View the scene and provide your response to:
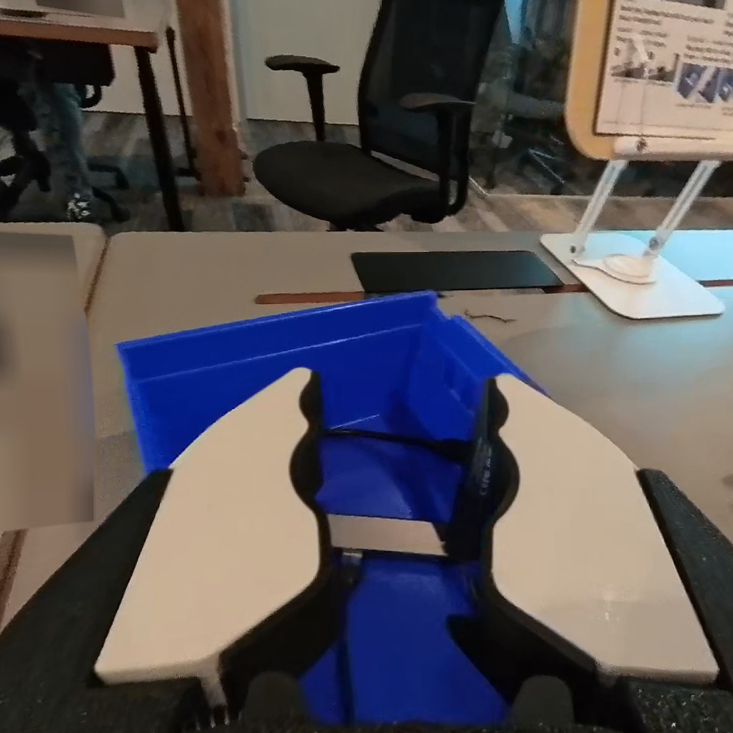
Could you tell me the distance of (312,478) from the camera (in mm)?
103

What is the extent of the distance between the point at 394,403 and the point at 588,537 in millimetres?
344

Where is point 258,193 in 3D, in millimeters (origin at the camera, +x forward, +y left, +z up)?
(2661, 509, 816)

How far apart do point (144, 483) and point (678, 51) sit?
64.8 centimetres

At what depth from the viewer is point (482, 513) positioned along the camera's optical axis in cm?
28.7

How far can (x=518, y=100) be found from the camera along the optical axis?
9.517 ft

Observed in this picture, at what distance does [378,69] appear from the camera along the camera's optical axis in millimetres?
1770

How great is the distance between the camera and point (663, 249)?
0.751m

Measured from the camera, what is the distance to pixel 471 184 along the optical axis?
307.3 cm

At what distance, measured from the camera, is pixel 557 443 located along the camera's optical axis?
9.5 cm

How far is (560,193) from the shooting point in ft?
10.016

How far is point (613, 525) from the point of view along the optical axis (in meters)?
0.075

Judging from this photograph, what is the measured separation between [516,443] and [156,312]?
487mm

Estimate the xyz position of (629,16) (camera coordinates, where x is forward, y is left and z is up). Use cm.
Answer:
(49.5, -24.9, 32.2)

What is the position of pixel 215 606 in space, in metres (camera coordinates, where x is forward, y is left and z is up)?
(0.067, 0.020, -0.032)
